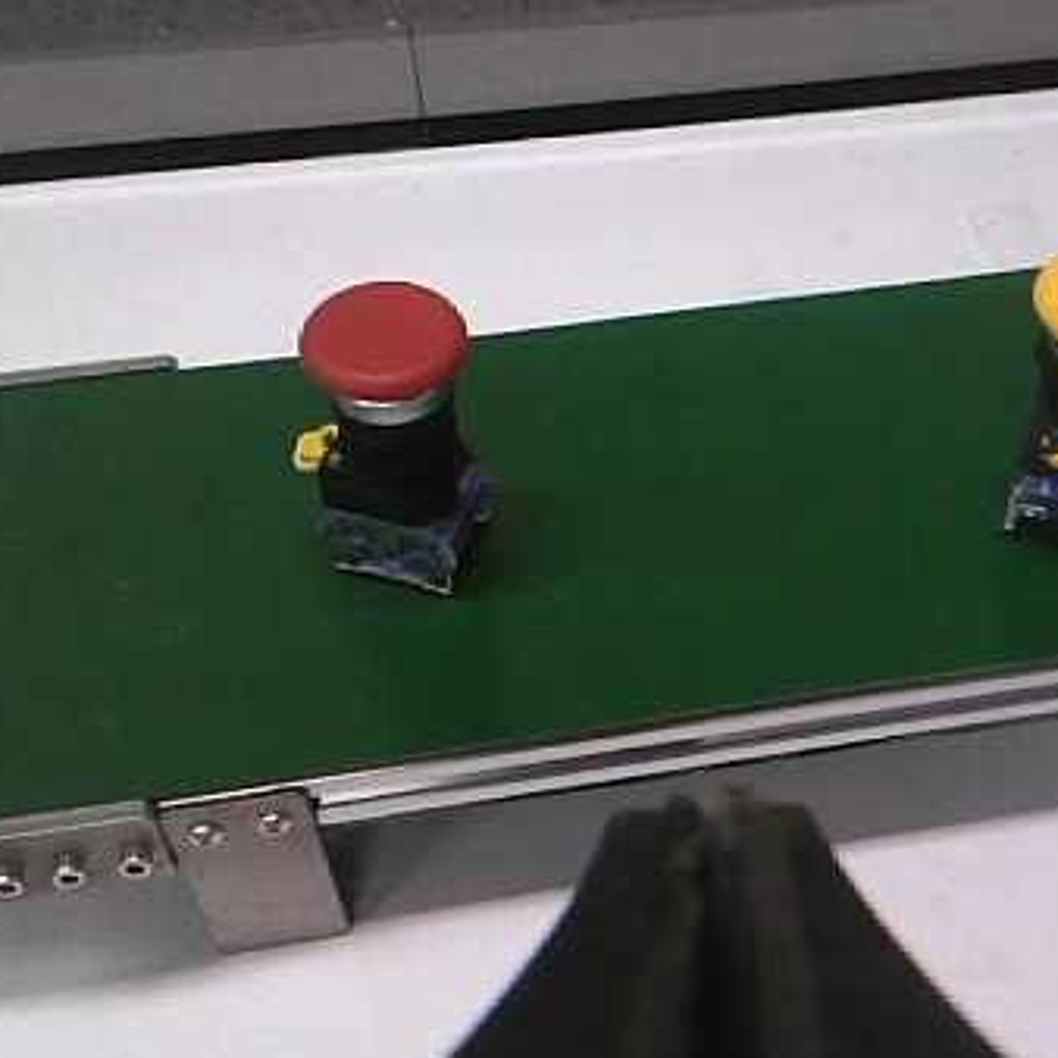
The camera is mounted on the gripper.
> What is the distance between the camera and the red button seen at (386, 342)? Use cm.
34.9 centimeters
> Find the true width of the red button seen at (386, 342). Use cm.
3.7 centimeters
